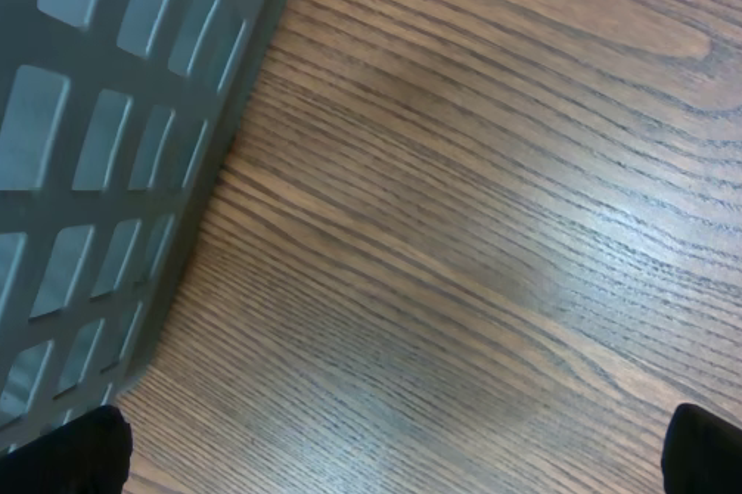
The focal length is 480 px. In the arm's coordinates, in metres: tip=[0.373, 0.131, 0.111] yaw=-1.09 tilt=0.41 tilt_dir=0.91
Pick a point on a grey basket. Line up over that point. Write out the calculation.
Grey basket: pixel (78, 93)
Where the gripper would land: (430, 319)
Gap right in the picture ≈ -0.083 m
Gap up in the picture ≈ 0.075 m
Picture right, in the arm's axes = (cos(yaw), sin(yaw)) = (cos(-1.09), sin(-1.09)) = (0.462, -0.887)
Picture up, in the arm's axes = (-sin(yaw), cos(yaw)) = (0.887, 0.462)
Move = gap right * picture right + gap up * picture up = -0.083 * (0.462, -0.887) + 0.075 * (0.887, 0.462) = (0.028, 0.108) m
Goal = tip + move = (0.373, 0.131) + (0.028, 0.108) = (0.401, 0.239) m
Distance to move = sqrt(0.028^2 + 0.108^2) = 0.112 m
Lined up before moving (within 0.02 m)? 0.112 >= 0.02, so no
